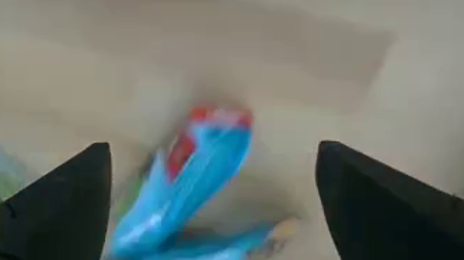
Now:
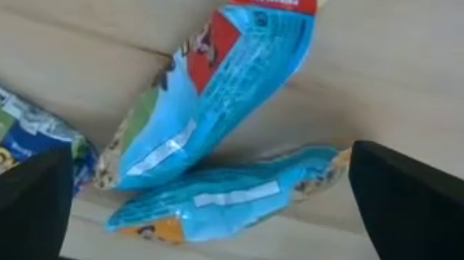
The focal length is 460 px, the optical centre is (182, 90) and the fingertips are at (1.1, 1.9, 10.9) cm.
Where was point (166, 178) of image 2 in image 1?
[146, 249]
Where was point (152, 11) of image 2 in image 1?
[142, 121]
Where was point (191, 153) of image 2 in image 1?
[165, 228]
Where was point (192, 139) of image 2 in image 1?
[166, 217]
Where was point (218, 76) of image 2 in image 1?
[184, 171]
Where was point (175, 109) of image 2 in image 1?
[154, 195]
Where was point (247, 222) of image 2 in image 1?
out of view
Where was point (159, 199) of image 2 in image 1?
out of view
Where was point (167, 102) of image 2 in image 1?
[148, 189]
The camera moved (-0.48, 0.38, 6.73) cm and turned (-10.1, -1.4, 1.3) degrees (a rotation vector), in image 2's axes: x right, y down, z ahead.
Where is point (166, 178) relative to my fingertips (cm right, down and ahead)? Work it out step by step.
In image 1: (146, 249)
Lens distortion: small, but there's too little parallax to triangulate reliably
Estimated depth ≈ 18.4 cm
Right of the camera = (x − centre x) × depth / focal length = (166 − 182) × 18.4 / 460 = -0.6 cm
Down from the camera = (y − centre y) × depth / focal length = (178 − 90) × 18.4 / 460 = 3.5 cm
Offset = (right, down, depth) − fingertips = (-0.6, 3.5, 18.4) − (1.1, 1.9, 10.9) = (-1.7, 1.6, 7.5) cm
If I closed now, would that point be between the fingertips? no
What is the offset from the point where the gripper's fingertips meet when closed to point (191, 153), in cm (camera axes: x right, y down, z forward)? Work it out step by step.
In image 1: (165, 228)
Lens distortion: small, but there's too little parallax to triangulate reliably
Estimated depth ≈ 16.9 cm
Right of the camera = (x − centre x) × depth / focal length = (191 − 182) × 16.9 / 460 = 0.3 cm
Down from the camera = (y − centre y) × depth / focal length = (153 − 90) × 16.9 / 460 = 2.3 cm
Offset = (right, down, depth) − fingertips = (0.3, 2.3, 16.9) − (1.1, 1.9, 10.9) = (-0.8, 0.4, 6.0) cm
If I closed now, would that point be between the fingertips? no
